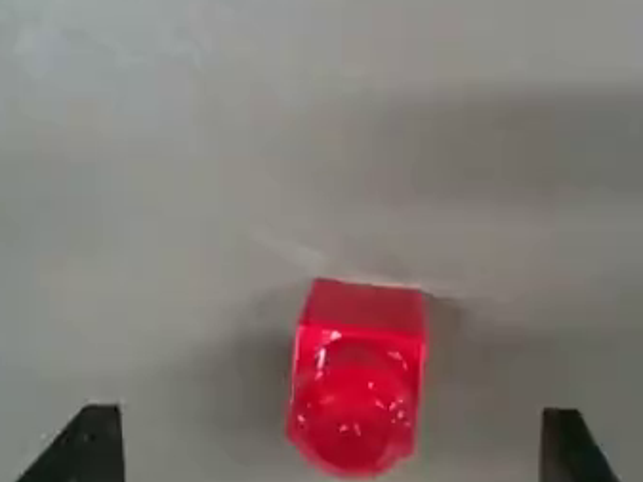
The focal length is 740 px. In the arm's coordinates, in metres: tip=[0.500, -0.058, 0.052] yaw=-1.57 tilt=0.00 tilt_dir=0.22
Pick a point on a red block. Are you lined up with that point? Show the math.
Red block: at (359, 374)
Where the gripper would land: (337, 412)
Error right in the picture: about 0.004 m
Error up in the picture: about 0.008 m
Picture right, in the arm's axes = (cos(yaw), sin(yaw)) = (cos(-1.57), sin(-1.57)) = (0.001, -1.000)
Picture up, in the arm's axes = (-sin(yaw), cos(yaw)) = (1.000, 0.001)
Move = error right * picture right + error up * picture up = 0.004 * (0.001, -1.000) + 0.008 * (1.000, 0.001) = (0.008, -0.004) m
Goal = tip + move = (0.500, -0.058) + (0.008, -0.004) = (0.508, -0.062) m
Length of the move = sqrt(0.008^2 + (-0.004)^2) = 0.009 m
Lined up (within 0.02 m)? 0.009 < 0.02, so yes
